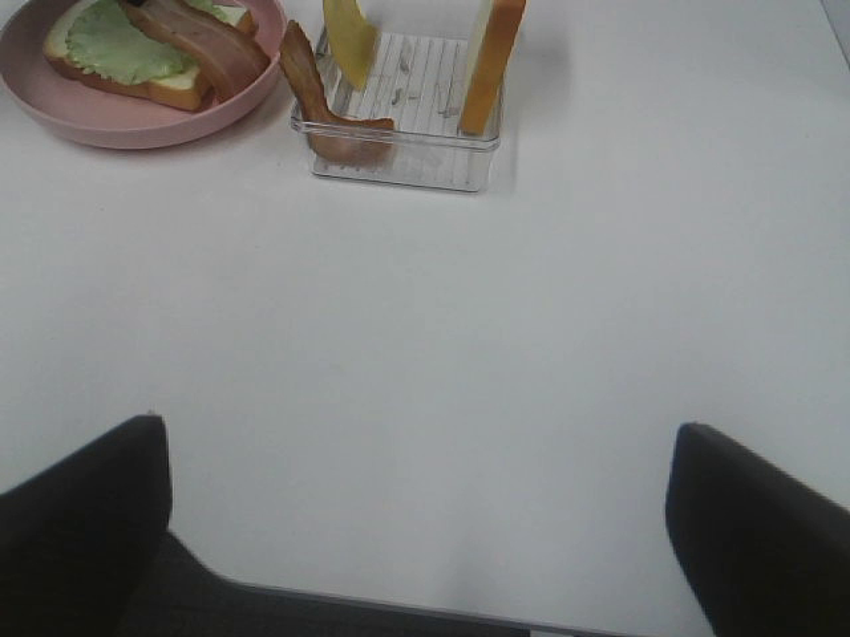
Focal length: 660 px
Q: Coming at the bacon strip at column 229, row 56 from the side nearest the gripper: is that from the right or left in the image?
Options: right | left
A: right
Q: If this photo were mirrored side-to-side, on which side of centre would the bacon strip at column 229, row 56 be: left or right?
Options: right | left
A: right
